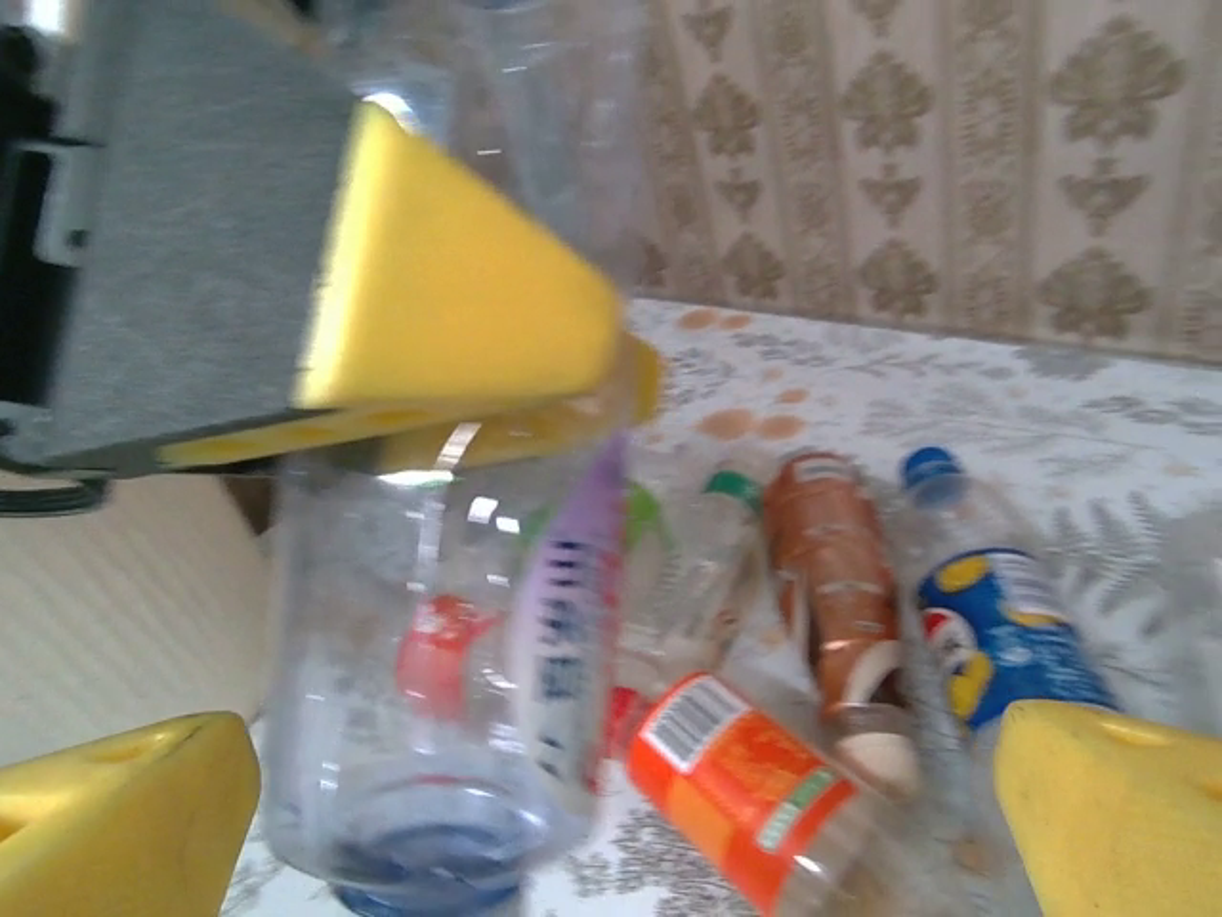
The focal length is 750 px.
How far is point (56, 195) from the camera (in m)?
0.09
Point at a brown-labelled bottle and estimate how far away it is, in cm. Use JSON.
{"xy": [831, 593], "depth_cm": 32.6}
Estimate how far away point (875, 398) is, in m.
0.52
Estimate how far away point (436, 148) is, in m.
0.08
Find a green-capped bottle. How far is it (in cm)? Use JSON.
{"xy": [707, 554], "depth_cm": 38.1}
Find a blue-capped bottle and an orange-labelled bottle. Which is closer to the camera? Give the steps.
Blue-capped bottle: at (984, 612), depth ≈ 28.8 cm
Orange-labelled bottle: at (736, 784), depth ≈ 25.9 cm
Comparison: 25.9 < 28.8
Closer to the camera: orange-labelled bottle
